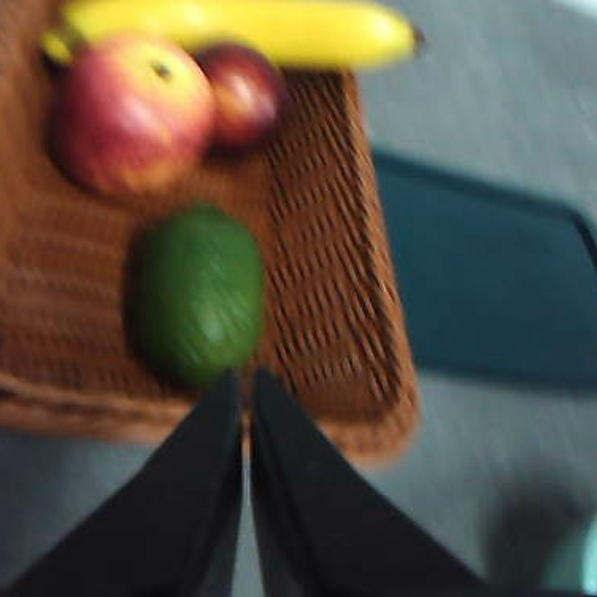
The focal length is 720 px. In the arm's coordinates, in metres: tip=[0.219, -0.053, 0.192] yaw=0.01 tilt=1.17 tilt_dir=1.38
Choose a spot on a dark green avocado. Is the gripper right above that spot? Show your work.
Dark green avocado: pixel (197, 292)
Going straight down, the gripper lands: below the image
Gap right in the image ~ 0.029 m
Gap up in the image ~ 0.107 m
Image right, in the arm's axes = (cos(yaw), sin(yaw)) = (cos(0.01), sin(0.01)) = (1.000, 0.010)
Image up, in the arm's axes = (-sin(yaw), cos(yaw)) = (-0.010, 1.000)
Move = gap right * image right + gap up * image up = 0.029 * (1.000, 0.010) + 0.107 * (-0.010, 1.000) = (0.028, 0.107) m
New position = tip + move = (0.219, -0.053) + (0.028, 0.107) = (0.247, 0.054) m
Length of the move = sqrt(0.028**2 + 0.107**2) = 0.111 m
Lined up (within 0.02 m)? 0.111 >= 0.02, so no
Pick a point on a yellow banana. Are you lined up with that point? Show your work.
Yellow banana: pixel (237, 23)
Going straight down, the gripper lands: below the image
Gap right in the image ~ 0.036 m
Gap up in the image ~ 0.273 m
Image right, in the arm's axes = (cos(yaw), sin(yaw)) = (cos(0.01), sin(0.01)) = (1.000, 0.010)
Image up, in the arm's axes = (-sin(yaw), cos(yaw)) = (-0.010, 1.000)
Move = gap right * image right + gap up * image up = 0.036 * (1.000, 0.010) + 0.273 * (-0.010, 1.000) = (0.033, 0.273) m
New position = tip + move = (0.219, -0.053) + (0.033, 0.273) = (0.252, 0.220) m
Length of the move = sqrt(0.033**2 + 0.273**2) = 0.275 m
Lined up (within 0.02 m)? 0.275 >= 0.02, so no
